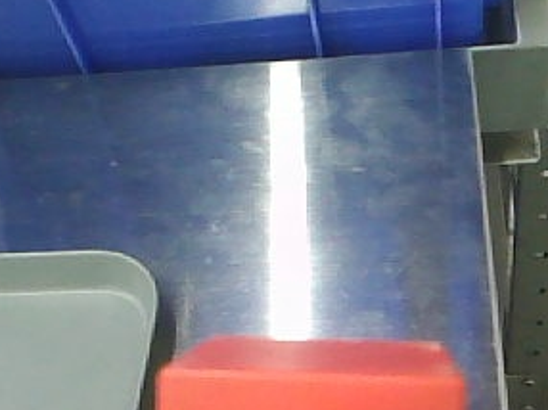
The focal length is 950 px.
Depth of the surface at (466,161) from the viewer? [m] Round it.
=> 0.44
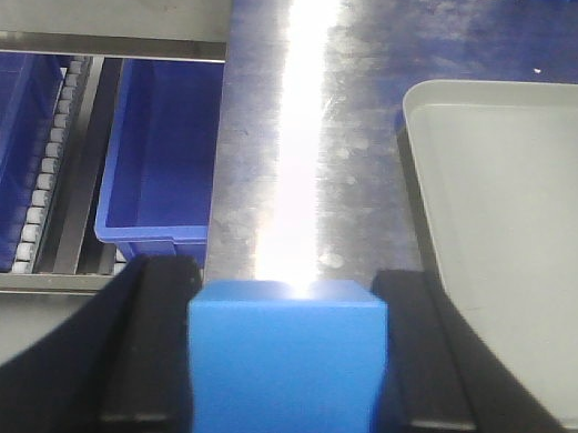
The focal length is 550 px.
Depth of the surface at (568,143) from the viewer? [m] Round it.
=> 0.39
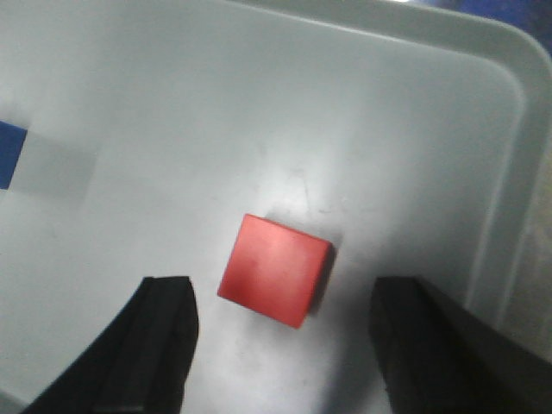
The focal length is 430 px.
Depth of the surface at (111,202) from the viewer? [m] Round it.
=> 0.23
